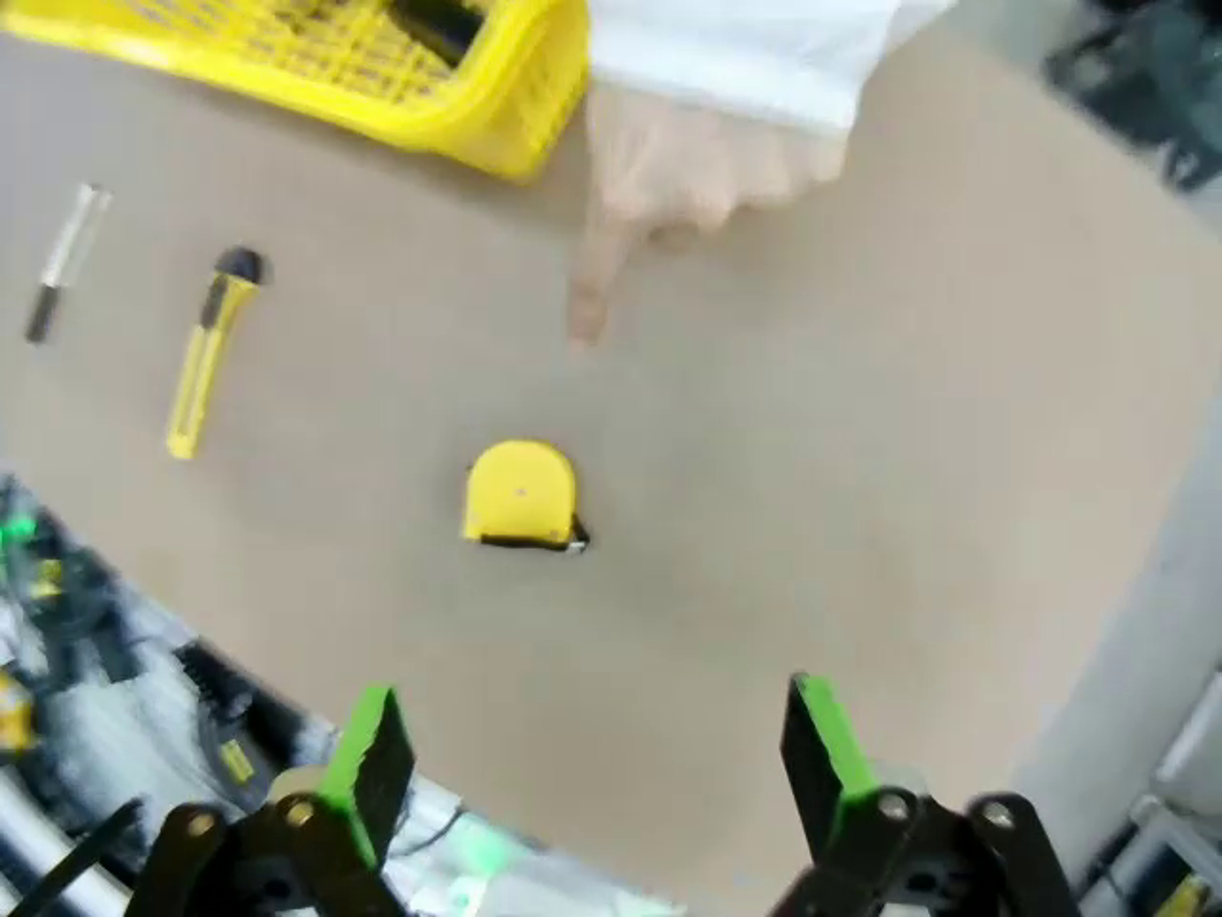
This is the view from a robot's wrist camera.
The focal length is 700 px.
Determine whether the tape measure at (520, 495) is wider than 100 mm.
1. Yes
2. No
2.
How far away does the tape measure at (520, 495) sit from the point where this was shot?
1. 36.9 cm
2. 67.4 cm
1.
